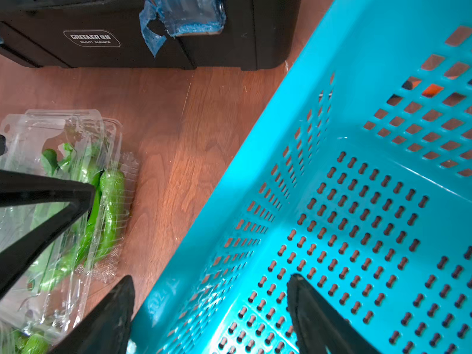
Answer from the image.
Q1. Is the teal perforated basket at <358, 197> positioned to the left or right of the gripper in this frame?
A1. Right for the teal perforated basket at <358, 197>.

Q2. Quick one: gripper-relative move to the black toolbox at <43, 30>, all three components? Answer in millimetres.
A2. 176mm left, 121mm up and 175mm forward to reach the black toolbox at <43, 30>.

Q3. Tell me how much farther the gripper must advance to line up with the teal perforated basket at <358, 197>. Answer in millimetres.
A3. Looks like 75mm.

